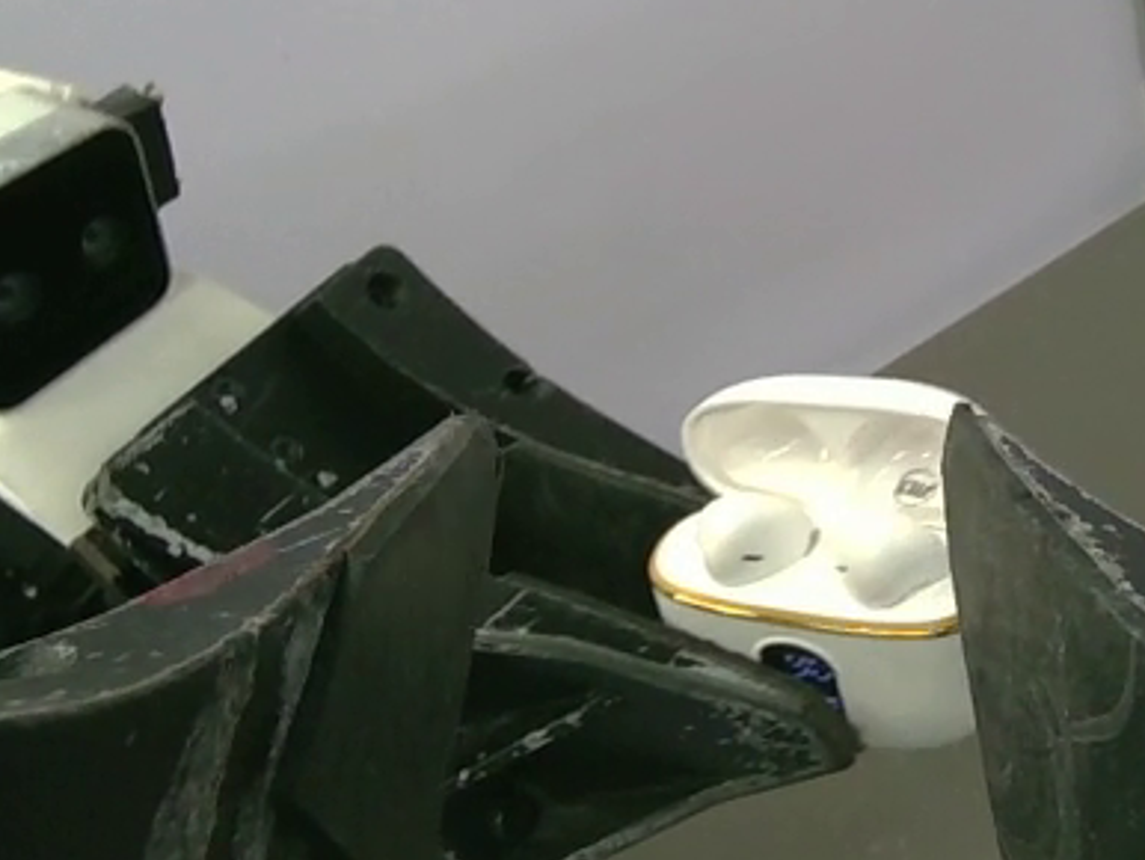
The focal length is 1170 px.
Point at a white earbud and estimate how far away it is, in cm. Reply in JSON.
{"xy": [754, 538], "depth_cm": 17.0}
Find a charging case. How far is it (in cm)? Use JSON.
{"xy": [846, 449], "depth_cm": 17.3}
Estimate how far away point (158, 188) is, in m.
0.219
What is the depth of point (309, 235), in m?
0.618
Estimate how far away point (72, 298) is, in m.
0.196
